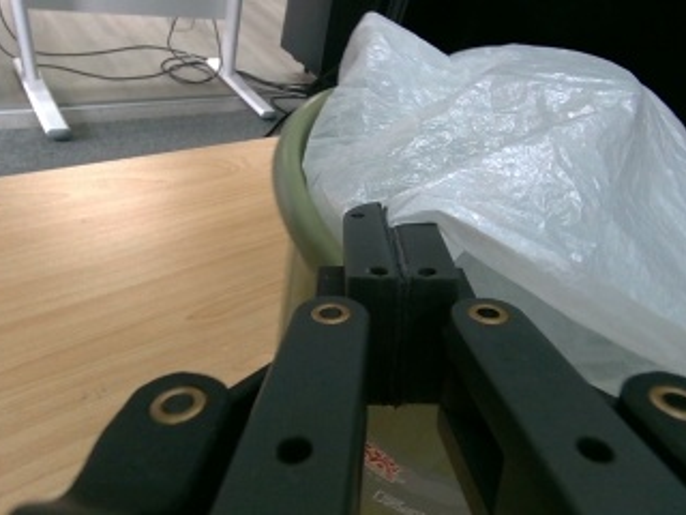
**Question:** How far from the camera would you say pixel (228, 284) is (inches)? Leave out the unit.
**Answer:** 15.1

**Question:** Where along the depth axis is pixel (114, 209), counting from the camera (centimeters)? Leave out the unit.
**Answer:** 41.5

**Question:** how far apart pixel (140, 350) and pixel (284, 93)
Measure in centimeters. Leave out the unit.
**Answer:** 194.5

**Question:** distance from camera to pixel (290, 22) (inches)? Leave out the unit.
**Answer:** 80.7

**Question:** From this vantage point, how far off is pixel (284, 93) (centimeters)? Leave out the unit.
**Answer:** 209.0

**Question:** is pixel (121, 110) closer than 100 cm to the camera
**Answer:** nope

